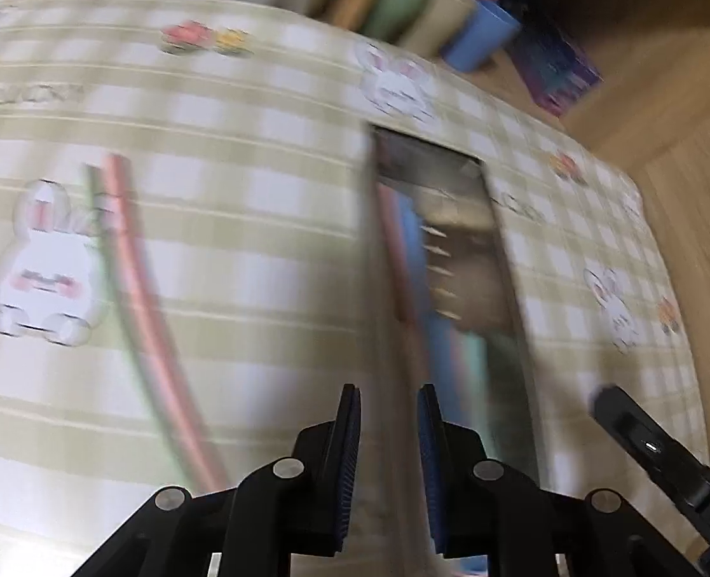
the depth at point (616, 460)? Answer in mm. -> 260 mm.
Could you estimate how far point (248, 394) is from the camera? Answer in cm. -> 18.0 cm, roughly.
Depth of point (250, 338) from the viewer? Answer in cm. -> Depth: 19.2 cm.
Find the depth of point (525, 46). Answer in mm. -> 552 mm.
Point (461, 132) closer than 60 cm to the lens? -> Yep.
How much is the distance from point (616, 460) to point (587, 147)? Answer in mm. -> Just about 467 mm.
